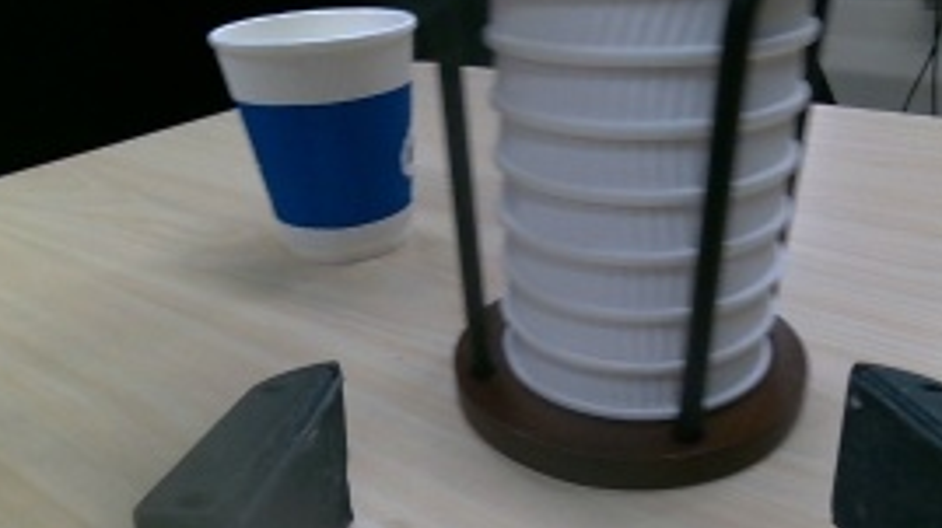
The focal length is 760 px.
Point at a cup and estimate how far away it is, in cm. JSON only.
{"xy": [313, 64], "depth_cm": 27.4}
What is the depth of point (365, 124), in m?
0.293
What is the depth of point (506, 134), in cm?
18.9
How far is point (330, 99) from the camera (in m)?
0.283
